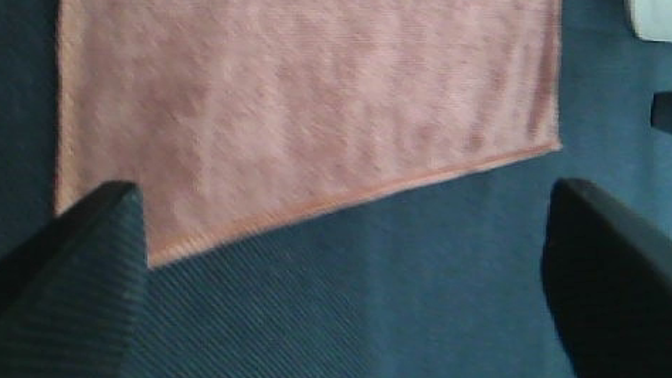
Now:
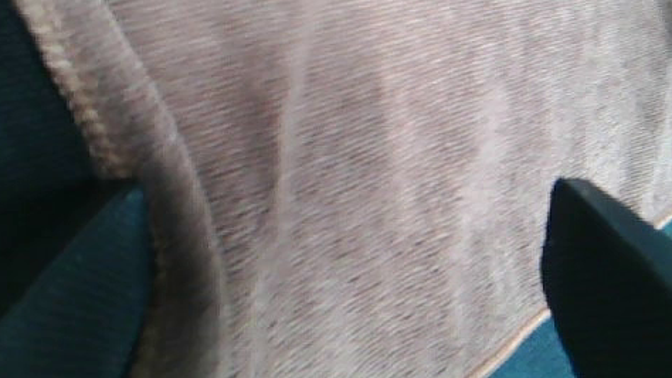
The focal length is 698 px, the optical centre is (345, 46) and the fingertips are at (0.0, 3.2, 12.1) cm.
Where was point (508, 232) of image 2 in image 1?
[389, 115]
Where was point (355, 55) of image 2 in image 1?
out of view
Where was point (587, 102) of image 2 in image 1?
[453, 53]
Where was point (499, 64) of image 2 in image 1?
out of view
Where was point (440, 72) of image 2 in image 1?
out of view
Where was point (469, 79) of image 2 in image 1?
out of view
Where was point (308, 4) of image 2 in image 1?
out of view
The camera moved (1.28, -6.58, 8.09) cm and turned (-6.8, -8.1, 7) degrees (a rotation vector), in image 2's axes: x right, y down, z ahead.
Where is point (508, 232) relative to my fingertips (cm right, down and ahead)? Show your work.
Same point in image 1: (389, 115)
Lens distortion: small
With the camera's turn undone = (389, 115) rotated by (6.8, 8.1, -7) degrees = (492, 20)
Disparity in y = 20 - 232 = -212 px
Pixels from centre = 20 - 46 = -26 px
Depth = (focal length · move down - pixels from centre · move ahead) / disparity = (698 · (-6.58) - (-26) · 8.09) / (-212) = (-4592.84 - (-210.34)) / (-212) = -4382.5 / (-212) = 20.7 cm
Right of the camera = (x - centre x) · depth / focal length = (508 - 345) · 20.7 / 698 = 4.8 cm
Down from the camera = (y - centre y) · depth / focal length = (232 - 46) · 20.7 / 698 = 5.5 cm
From the fingertips = (right, down, depth) - fingertips = (4.8, 5.5, 20.7) - (0.0, 3.2, 12.1) = (4.8, 2.3, 8.6) cm
If I closed now, would that point be between the fingertips? no
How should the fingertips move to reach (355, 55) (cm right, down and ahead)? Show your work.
Same point in image 1: out of view, so can't triangulate
Depth by eye ≈ 16.5 cm
Right of the camera = (x - centre x) · depth / focal length = (355 - 345) · 16.5 / 698 = 0.2 cm
Down from the camera = (y - centre y) · depth / focal length = (55 - 46) · 16.5 / 698 = 0.2 cm
From the fingertips = (right, down, depth) - fingertips = (0.2, 0.2, 16.5) - (0.0, 3.2, 12.1) = (0.2, -3.0, 4.4) cm
If I closed now, would that point be between the fingertips? no
